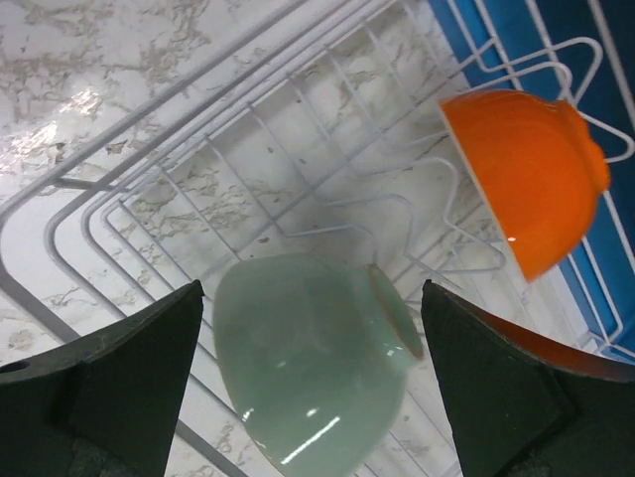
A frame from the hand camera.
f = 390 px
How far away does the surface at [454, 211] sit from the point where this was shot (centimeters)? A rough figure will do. Maybe 31 cm.
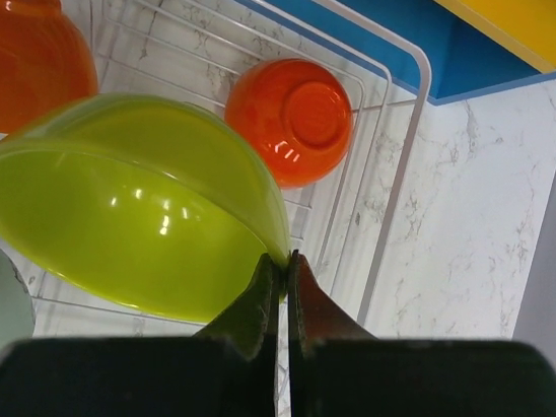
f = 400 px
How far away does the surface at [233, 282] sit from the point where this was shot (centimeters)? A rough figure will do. Maybe 18 cm.
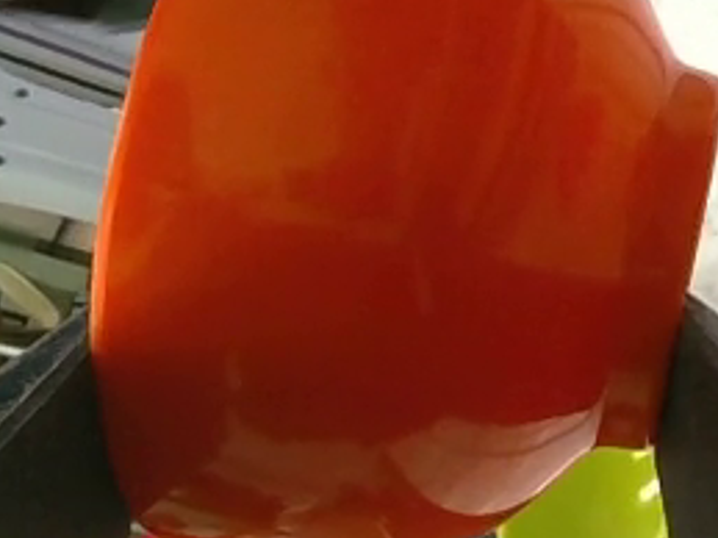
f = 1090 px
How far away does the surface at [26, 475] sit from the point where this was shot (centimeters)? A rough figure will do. Maybe 10 cm.
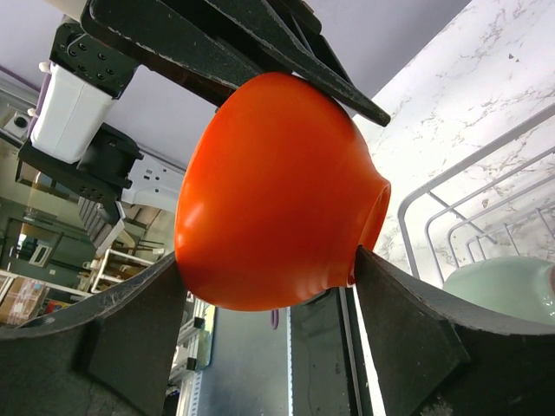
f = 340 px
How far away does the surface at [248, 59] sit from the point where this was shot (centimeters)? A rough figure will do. Maybe 14 cm.
